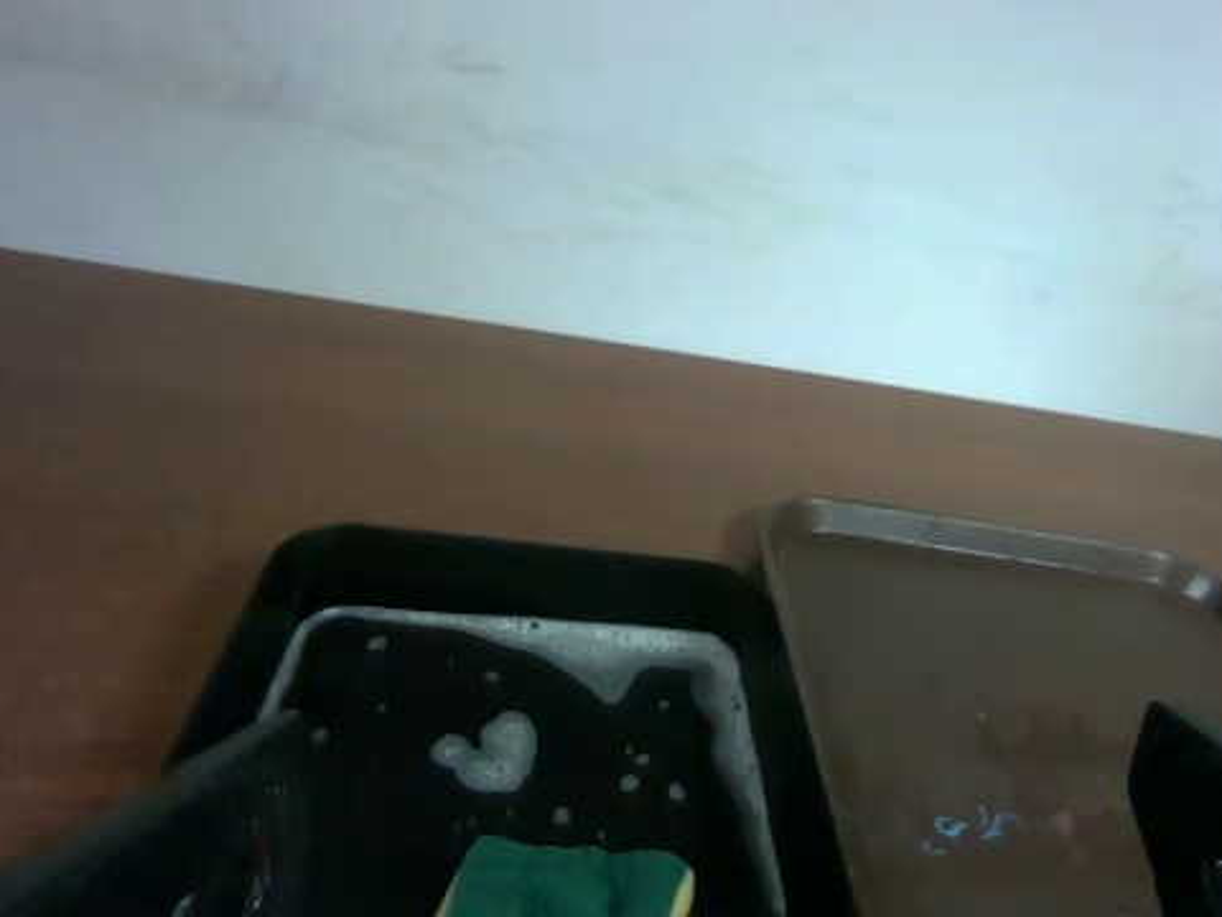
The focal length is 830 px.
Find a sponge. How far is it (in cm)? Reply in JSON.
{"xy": [518, 880], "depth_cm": 22.2}
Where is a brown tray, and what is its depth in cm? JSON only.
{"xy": [989, 638], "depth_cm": 42.0}
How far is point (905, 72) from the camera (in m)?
0.55
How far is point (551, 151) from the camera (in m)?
0.56
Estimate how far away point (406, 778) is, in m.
0.27
